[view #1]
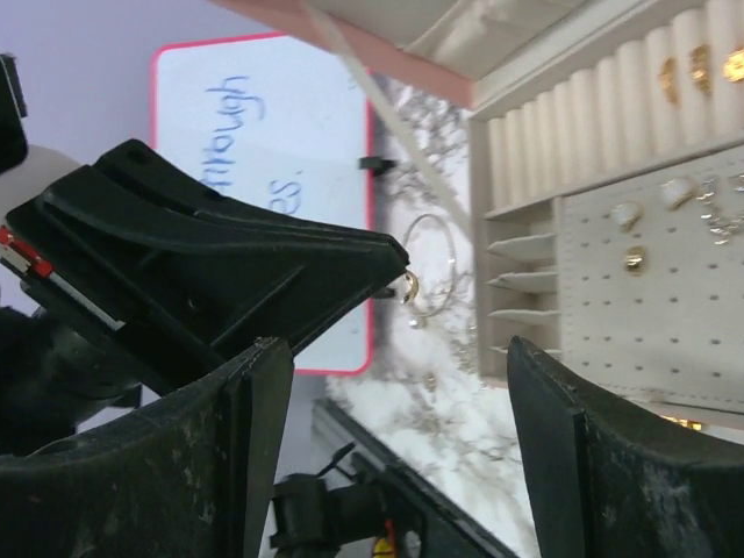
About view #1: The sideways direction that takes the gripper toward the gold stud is right.
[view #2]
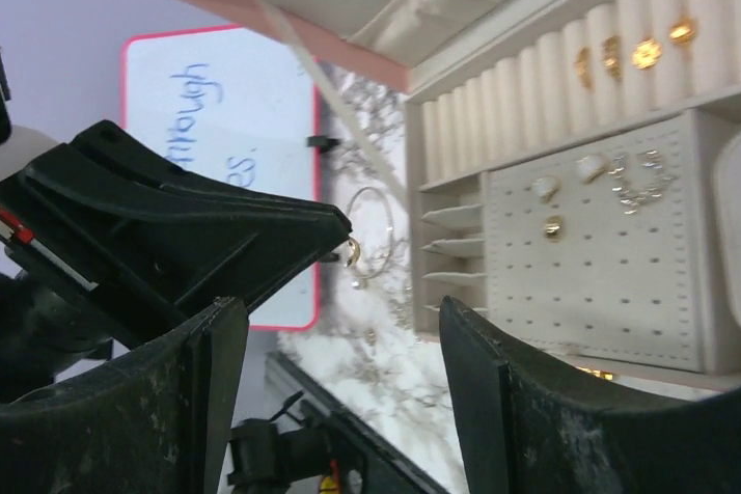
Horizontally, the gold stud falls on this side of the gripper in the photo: right
